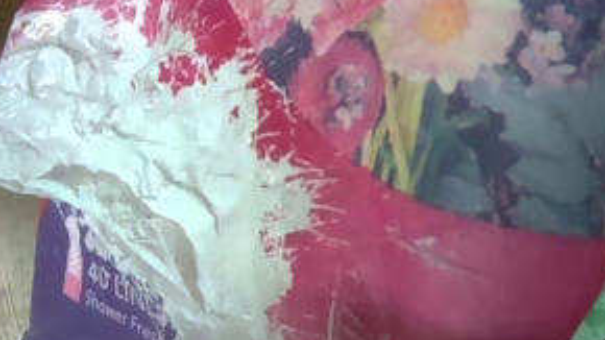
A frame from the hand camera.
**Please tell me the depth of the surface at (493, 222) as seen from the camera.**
6.3 cm.

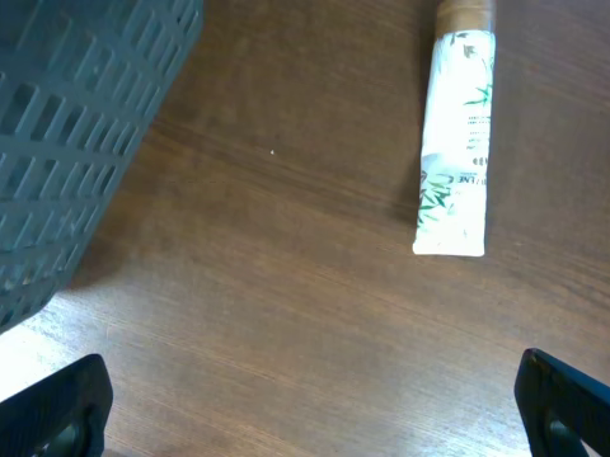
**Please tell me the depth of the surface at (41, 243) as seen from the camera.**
29.5 cm.

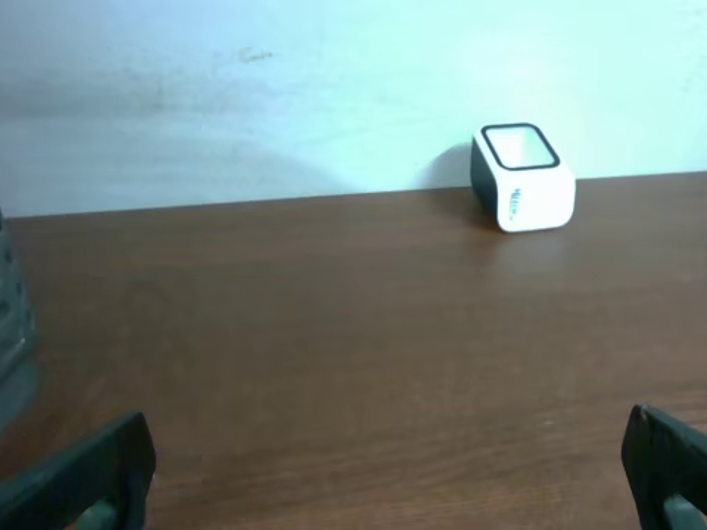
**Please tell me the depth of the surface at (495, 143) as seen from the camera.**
53.0 cm.

